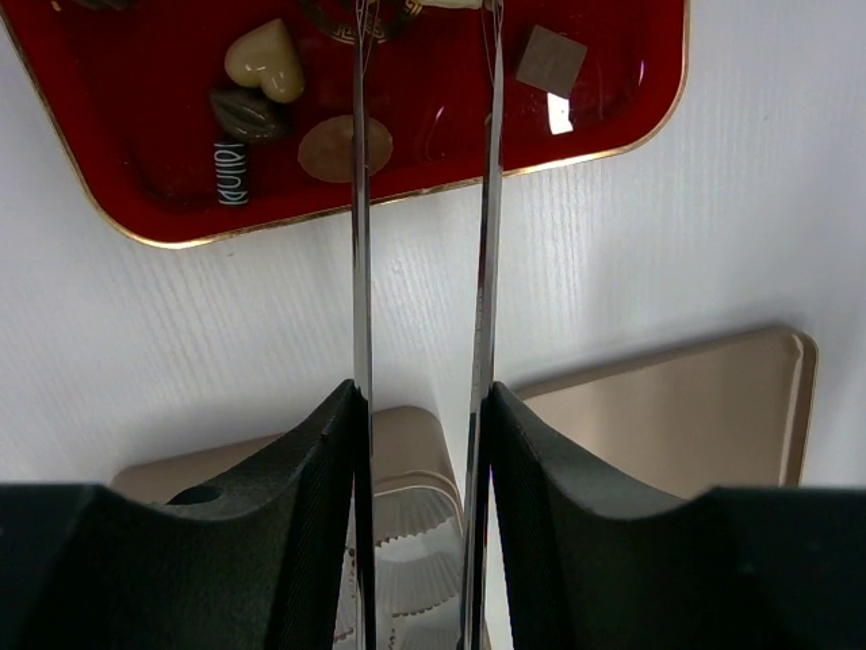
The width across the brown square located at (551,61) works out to 23 mm.
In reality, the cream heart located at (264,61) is 25 mm wide.
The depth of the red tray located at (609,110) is 228 mm.
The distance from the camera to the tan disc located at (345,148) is 207 mm.
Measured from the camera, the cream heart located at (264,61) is 195 mm away.
